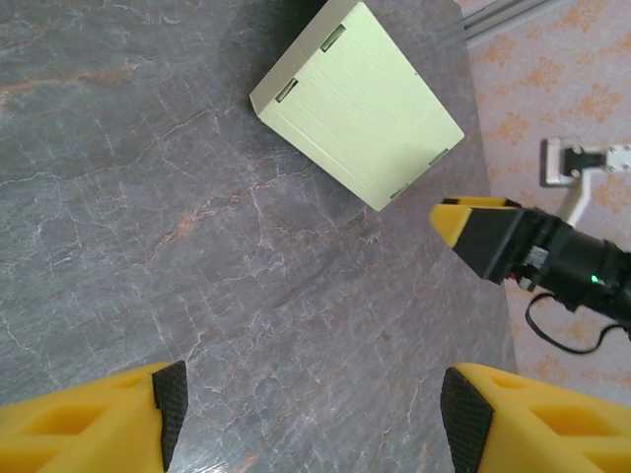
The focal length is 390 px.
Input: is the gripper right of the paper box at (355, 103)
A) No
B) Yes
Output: A
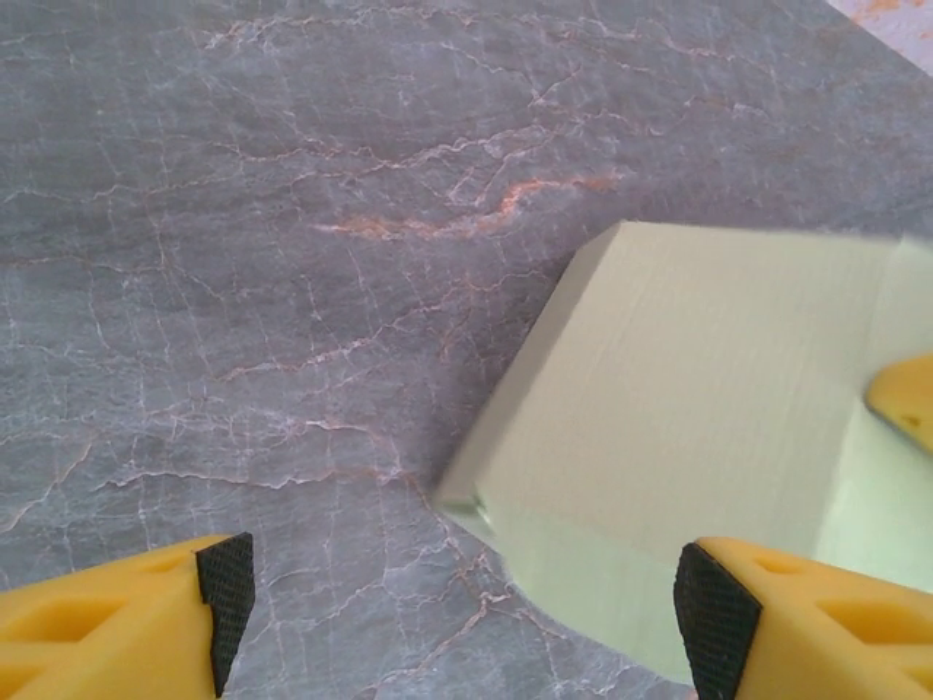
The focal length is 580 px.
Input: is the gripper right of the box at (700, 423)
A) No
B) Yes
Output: A
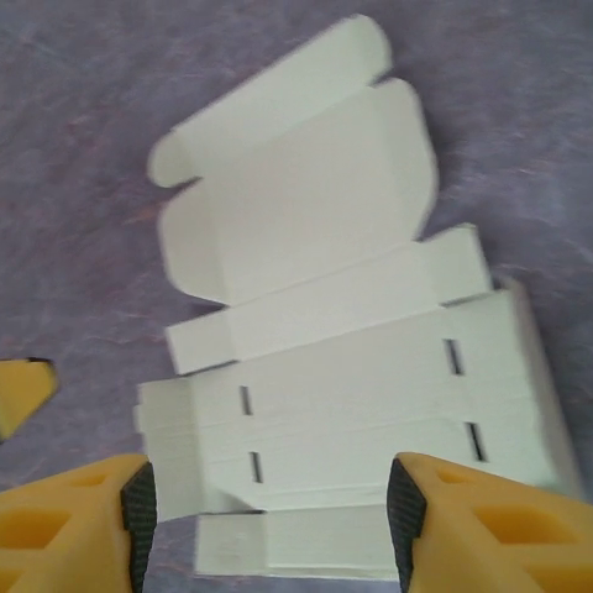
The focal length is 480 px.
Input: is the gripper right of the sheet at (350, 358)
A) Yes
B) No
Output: B
